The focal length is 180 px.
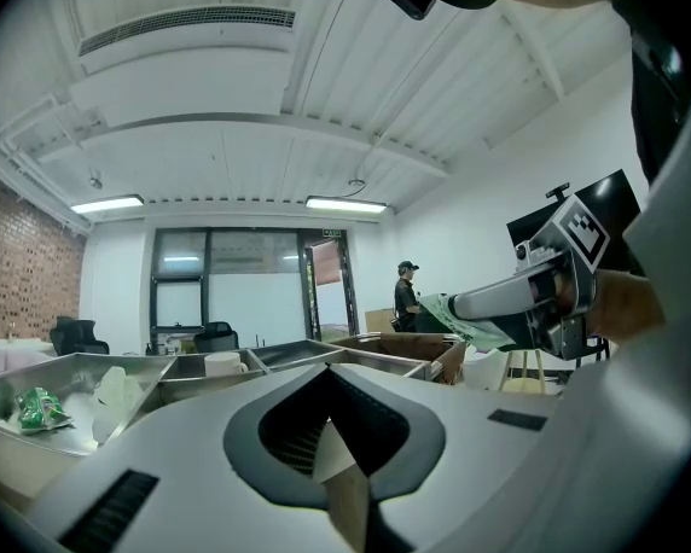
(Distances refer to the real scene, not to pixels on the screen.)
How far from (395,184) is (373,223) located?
1137mm

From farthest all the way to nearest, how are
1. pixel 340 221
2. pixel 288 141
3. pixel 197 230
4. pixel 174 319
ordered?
1. pixel 340 221
2. pixel 197 230
3. pixel 174 319
4. pixel 288 141

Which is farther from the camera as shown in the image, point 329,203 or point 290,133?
point 329,203

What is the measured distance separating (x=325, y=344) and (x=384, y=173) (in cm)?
271.7

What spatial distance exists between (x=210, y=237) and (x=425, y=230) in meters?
3.695

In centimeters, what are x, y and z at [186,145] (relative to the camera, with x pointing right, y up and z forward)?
(-166.5, 140.2, 125.9)

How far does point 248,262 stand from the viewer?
2.774 m

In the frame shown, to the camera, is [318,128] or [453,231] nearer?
[318,128]

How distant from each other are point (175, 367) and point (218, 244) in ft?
9.593

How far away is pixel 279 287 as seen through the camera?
2925 millimetres

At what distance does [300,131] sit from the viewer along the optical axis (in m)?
1.414

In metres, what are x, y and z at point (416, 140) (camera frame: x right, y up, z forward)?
(0.949, 1.759, 1.978)

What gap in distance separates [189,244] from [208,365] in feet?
10.262

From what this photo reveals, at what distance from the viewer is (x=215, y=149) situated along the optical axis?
4.805 feet

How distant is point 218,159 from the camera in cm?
162.2

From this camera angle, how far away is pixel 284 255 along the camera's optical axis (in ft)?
10.090

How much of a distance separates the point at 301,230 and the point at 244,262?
3.903 ft

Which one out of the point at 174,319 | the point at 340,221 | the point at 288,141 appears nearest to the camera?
the point at 288,141

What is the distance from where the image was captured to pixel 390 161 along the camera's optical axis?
2.246 m

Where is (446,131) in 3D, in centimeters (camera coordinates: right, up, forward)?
(131.5, 182.9, 179.4)

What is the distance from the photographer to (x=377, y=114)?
1538mm

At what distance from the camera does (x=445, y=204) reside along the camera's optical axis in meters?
2.671

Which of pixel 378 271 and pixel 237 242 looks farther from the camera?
pixel 378 271
